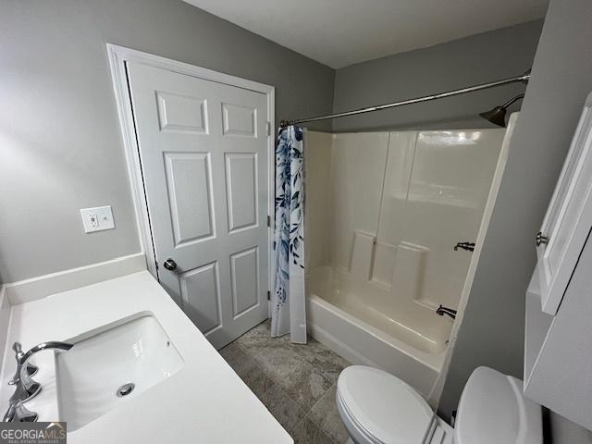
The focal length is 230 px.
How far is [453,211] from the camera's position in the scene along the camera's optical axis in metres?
1.64

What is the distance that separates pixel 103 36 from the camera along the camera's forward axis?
99cm

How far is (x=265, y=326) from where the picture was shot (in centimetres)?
208

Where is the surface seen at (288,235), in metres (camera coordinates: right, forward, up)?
(-0.06, 1.78, -0.10)

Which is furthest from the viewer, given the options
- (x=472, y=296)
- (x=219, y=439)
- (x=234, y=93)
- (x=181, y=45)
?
(x=234, y=93)

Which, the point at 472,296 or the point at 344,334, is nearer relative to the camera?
the point at 472,296

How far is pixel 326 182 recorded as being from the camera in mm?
2281

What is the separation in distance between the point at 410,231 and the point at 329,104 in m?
1.34

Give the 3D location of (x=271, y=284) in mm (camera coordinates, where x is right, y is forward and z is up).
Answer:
(-214, 2027, -544)

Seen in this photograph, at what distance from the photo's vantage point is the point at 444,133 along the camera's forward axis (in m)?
1.59

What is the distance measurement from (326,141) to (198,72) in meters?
1.20

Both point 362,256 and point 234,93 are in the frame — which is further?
point 362,256

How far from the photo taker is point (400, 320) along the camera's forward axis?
6.44 feet

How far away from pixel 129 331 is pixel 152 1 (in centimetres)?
149

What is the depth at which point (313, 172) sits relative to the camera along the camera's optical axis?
211 cm

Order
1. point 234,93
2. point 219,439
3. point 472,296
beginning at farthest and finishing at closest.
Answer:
1. point 234,93
2. point 472,296
3. point 219,439

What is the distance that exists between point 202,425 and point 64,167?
1.15 m

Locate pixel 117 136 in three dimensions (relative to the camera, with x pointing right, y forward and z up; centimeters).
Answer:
(-85, 111, 41)

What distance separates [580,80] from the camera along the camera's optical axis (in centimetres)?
65

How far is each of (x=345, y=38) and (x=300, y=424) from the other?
2.38m

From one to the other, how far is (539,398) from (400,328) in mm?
1569

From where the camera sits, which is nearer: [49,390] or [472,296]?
[49,390]

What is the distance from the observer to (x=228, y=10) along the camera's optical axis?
1228mm
